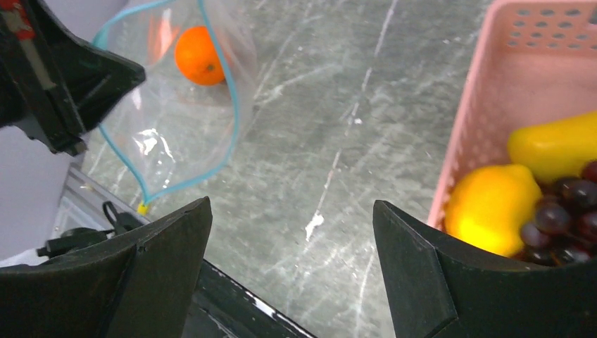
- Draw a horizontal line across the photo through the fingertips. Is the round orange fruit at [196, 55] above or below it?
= Above
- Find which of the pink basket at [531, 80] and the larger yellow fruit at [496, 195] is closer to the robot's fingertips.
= larger yellow fruit
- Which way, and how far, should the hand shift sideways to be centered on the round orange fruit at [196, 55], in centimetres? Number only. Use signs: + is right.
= -13.6
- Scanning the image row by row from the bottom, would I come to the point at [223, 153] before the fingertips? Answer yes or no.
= No
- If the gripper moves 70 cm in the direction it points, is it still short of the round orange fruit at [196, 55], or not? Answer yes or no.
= No
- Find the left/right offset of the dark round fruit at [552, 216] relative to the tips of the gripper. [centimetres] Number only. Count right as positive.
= 16.8
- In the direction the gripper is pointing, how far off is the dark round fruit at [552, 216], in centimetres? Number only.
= 2.2
